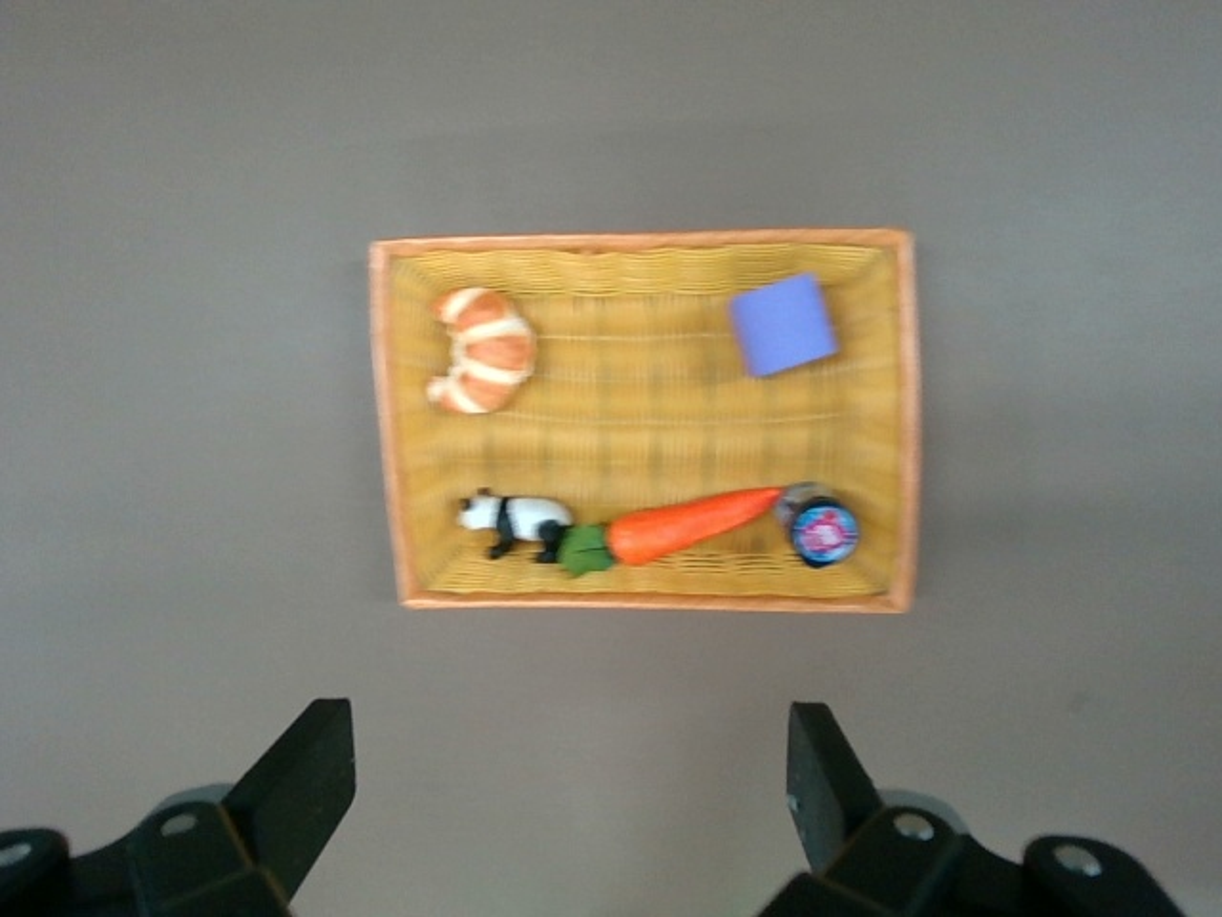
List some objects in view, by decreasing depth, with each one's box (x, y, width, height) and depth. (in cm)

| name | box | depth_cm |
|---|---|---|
| yellow wicker basket | [370, 229, 550, 382] | 61.1 |
| toy panda figurine | [458, 489, 115, 75] | 60.2 |
| orange toy carrot | [559, 487, 226, 86] | 59.3 |
| toy croissant | [426, 287, 111, 128] | 56.6 |
| blue block | [731, 273, 107, 103] | 53.1 |
| small round can | [775, 481, 84, 86] | 52.8 |

